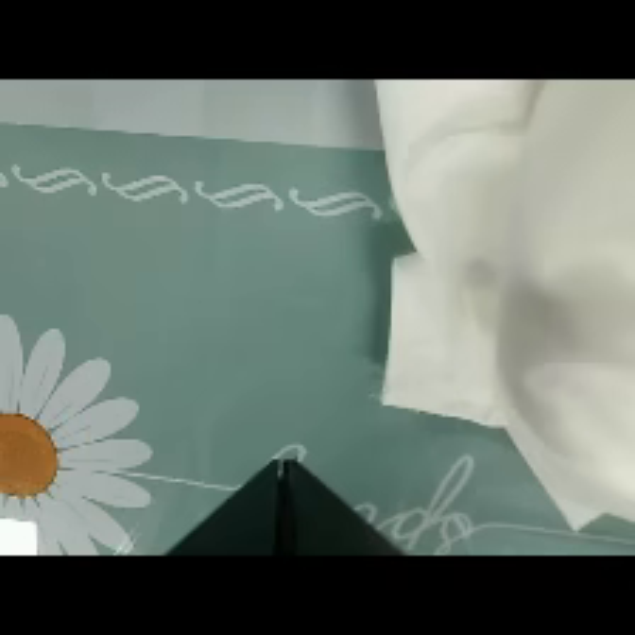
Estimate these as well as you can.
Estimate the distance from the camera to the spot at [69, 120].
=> 0.232 meters.
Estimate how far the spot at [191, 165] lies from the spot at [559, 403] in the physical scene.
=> 0.156 meters.
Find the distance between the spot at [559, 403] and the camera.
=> 0.231 meters.
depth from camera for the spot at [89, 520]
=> 0.278 meters.
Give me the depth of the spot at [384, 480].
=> 0.254 meters.
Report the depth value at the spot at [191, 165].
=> 0.233 meters.
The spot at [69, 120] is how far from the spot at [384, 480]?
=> 0.178 meters.
